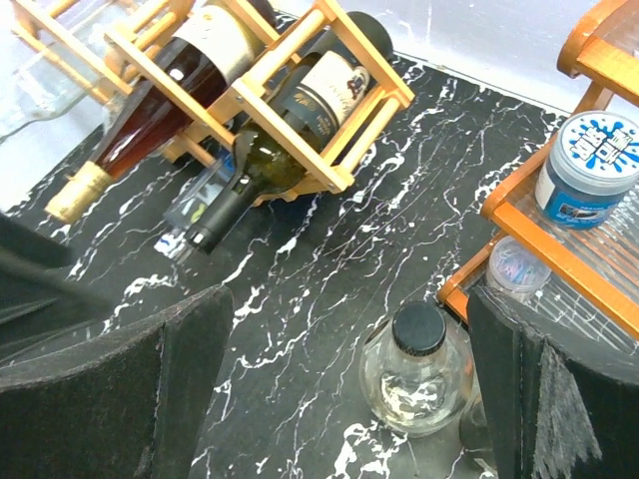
Edge to edge, the black cap located at column 417, row 321 spans 3cm.
Checking the black cap located at column 417, row 321 against the white label located at column 338, row 80, the farther from the camera turns out to be the white label.
The wine bottle located at column 209, row 54 is at a depth of 45cm.
The vector from the wine bottle located at column 209, row 54 to the black cap located at column 417, row 321 has a length of 38cm.
